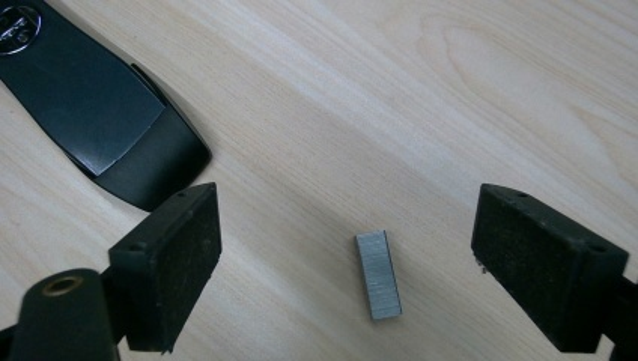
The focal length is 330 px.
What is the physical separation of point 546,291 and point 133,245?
8.6 cm

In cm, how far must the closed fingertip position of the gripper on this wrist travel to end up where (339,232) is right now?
3.7

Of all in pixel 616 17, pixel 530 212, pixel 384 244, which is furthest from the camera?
pixel 616 17

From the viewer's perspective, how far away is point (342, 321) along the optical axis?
138 mm

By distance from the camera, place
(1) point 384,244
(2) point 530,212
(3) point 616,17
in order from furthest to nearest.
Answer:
(3) point 616,17 > (1) point 384,244 > (2) point 530,212

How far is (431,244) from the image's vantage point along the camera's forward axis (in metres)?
0.143

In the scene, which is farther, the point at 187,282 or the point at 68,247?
the point at 68,247

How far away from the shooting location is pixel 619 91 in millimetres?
152

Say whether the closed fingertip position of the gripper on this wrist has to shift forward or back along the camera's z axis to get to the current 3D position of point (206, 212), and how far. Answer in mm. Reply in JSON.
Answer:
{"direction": "back", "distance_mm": 25}

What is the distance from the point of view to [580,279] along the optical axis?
0.062 m

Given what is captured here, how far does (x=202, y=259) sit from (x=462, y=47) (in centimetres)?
15.2

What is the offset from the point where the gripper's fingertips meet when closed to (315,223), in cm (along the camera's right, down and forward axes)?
(-1.0, 1.3, 3.4)

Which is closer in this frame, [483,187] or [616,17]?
[483,187]

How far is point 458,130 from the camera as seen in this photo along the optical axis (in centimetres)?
15.2

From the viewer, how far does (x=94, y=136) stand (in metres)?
0.142

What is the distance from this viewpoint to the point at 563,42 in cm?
15.8

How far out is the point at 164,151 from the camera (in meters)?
0.142

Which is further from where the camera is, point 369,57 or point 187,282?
point 369,57

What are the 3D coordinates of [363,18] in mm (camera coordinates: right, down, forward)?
(23, -82, 165)

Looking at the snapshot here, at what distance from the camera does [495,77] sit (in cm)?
15.6

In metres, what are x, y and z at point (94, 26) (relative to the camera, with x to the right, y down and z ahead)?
(-0.118, -0.081, 0.170)

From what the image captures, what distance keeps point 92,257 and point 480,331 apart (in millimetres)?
173

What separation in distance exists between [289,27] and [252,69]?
29 millimetres

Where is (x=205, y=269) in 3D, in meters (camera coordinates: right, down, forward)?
(-0.030, 0.024, 0.086)

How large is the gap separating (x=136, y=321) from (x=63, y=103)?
129 millimetres

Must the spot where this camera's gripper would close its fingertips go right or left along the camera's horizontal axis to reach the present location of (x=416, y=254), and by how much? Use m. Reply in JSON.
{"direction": "right", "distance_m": 0.034}
